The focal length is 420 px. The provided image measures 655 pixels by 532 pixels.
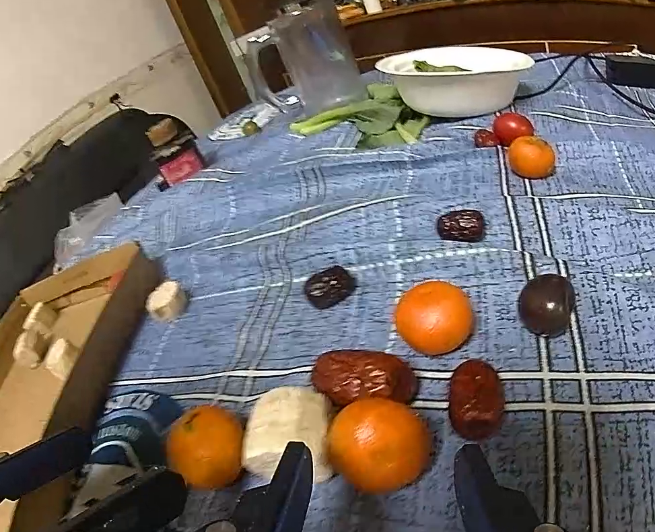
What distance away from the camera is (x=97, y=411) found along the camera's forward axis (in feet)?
0.76

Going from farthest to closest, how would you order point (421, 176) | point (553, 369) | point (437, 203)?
1. point (421, 176)
2. point (437, 203)
3. point (553, 369)

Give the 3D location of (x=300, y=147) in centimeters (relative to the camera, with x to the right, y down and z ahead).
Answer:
(-3.1, -13.0, 44.0)

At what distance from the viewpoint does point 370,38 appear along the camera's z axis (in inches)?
36.92

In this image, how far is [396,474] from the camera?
120mm

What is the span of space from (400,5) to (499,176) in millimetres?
847

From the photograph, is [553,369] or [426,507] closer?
[426,507]

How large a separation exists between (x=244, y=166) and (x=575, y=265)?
0.37 meters

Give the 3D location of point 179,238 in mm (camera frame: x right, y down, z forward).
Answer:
(-139, -30, 373)

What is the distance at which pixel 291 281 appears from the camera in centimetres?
25.5

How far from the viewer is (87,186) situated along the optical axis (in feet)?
3.69

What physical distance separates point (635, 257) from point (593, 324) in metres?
0.05

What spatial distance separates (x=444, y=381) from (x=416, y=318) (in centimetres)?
2.9

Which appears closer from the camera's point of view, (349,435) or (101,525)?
(101,525)

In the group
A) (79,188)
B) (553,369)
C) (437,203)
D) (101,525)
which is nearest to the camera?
(101,525)

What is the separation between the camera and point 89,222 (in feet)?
2.66

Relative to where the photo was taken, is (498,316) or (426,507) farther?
(498,316)

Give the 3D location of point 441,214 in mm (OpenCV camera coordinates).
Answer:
(68, -33, 245)

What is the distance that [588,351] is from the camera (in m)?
0.14

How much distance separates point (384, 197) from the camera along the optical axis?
0.28 m

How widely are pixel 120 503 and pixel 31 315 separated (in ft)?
1.11

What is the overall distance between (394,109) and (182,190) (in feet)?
0.80

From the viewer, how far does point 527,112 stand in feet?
1.11
